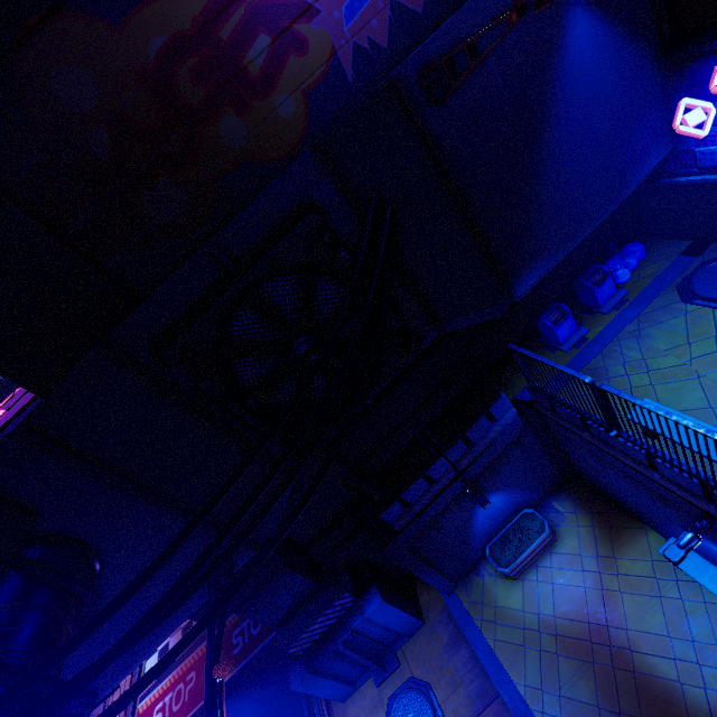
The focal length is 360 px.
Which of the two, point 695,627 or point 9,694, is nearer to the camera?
point 9,694

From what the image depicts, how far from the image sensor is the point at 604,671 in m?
9.31

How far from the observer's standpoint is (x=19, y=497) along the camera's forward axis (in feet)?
20.9

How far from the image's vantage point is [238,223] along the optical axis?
7.35 meters

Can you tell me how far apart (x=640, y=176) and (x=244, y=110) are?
9427 mm

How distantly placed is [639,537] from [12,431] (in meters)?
15.4

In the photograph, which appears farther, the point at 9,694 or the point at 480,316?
the point at 480,316

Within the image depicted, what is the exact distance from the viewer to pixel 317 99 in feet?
26.0

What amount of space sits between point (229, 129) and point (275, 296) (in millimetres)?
3634

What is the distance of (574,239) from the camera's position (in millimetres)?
8758

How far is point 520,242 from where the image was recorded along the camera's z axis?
8.23 m

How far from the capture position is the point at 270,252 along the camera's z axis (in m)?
6.89

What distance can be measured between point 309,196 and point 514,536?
12.1m

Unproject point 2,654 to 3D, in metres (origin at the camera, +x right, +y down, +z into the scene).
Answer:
(-5.01, 4.17, 5.05)

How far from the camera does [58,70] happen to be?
6.39 metres

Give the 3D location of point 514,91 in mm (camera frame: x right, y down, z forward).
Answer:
(3031, -5182, 6953)

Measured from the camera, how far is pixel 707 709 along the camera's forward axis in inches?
315

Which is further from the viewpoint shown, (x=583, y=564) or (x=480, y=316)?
(x=583, y=564)

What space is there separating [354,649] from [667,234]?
17.0m

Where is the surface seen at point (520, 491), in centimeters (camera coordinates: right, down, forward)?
(553, 453, 1224)

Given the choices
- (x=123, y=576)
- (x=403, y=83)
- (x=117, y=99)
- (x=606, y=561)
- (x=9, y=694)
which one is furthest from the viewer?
(x=606, y=561)

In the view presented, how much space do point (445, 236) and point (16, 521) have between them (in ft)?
31.9

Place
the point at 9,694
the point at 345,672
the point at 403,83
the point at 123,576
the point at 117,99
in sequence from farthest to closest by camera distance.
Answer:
the point at 345,672
the point at 123,576
the point at 117,99
the point at 403,83
the point at 9,694
